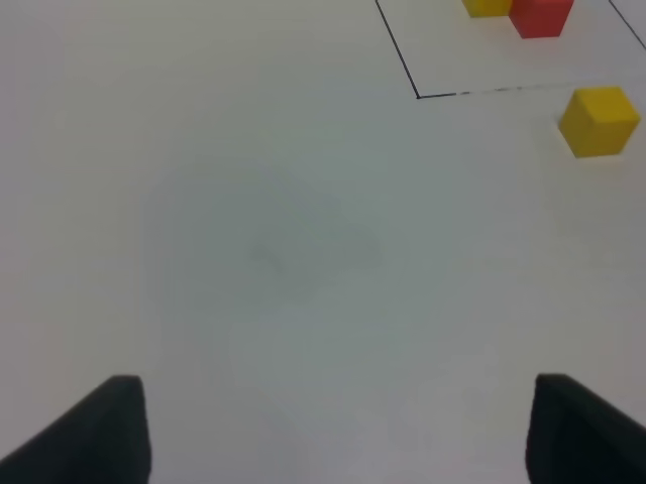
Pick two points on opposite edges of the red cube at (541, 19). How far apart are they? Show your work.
True size ≈ 5.2 cm
Edges: (511, 19), (566, 19)
Size in the image = 566 - 511 = 55 px
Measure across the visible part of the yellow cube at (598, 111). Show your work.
True size ≈ 5.4 cm
Edges: (597, 88), (602, 156)
Size in the image = sqrt((602 - 597)^2 + (156 - 88)^2) = 68 px
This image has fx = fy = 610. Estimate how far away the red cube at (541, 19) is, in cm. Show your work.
Distance = focal length * true size / size in the image = 610 * 5.2 / 55 = 57.7 cm
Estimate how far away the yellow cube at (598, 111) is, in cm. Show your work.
Distance = focal length * true size / size in the image = 610 * 5.4 / 68 = 48.4 cm
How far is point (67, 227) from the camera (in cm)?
44.5
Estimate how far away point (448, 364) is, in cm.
39.0
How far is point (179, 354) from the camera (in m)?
0.388
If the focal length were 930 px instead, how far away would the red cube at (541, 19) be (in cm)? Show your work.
Distance = focal length * true size / size in the image = 930 * 5.2 / 55 = 87.9 cm
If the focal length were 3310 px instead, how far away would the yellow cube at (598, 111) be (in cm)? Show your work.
Distance = focal length * true size / size in the image = 3310 * 5.4 / 68 = 262.9 cm
